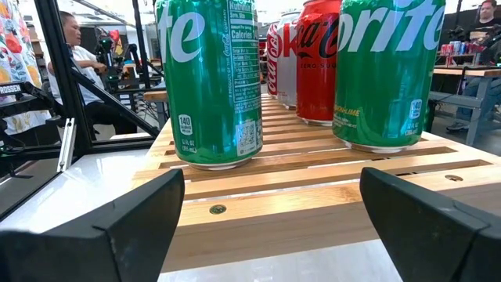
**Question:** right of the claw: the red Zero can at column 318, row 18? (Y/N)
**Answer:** Y

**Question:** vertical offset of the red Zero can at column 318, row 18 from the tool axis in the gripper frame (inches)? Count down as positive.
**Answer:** -3.2

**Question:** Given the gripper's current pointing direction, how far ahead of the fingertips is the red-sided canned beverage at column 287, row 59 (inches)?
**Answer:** 10.3

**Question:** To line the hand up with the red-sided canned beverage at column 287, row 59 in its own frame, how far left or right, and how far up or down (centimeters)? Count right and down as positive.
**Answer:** (3.9, -4.0)

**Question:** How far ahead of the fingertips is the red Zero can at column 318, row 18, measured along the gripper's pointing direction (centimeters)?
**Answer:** 16.7

